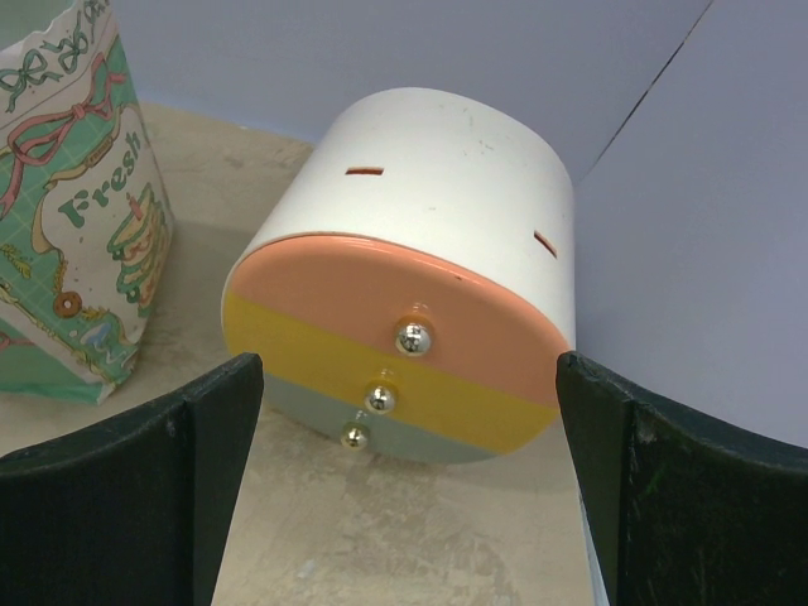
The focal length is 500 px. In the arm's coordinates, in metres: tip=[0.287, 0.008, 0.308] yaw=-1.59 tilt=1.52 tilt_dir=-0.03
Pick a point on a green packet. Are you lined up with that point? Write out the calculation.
Green packet: pixel (85, 211)
Where the gripper would land if it went straight down: (311, 548)
Offset right in the picture ≈ -0.175 m
Offset up in the picture ≈ 0.156 m
Picture right, in the arm's axes = (cos(yaw), sin(yaw)) = (cos(-1.59), sin(-1.59)) = (-0.019, -1.000)
Picture up, in the arm's axes = (-sin(yaw), cos(yaw)) = (1.000, -0.019)
Move = offset right × picture right + offset up × picture up = -0.175 × (-0.019, -1.000) + 0.156 × (1.000, -0.019) = (0.159, 0.172) m
Goal = tip + move = (0.287, 0.008) + (0.159, 0.172) = (0.446, 0.180) m
Distance to move = √(0.159² + 0.172²) = 0.234 m
Lined up (within 0.02 m)? 0.234 ≥ 0.02, so no
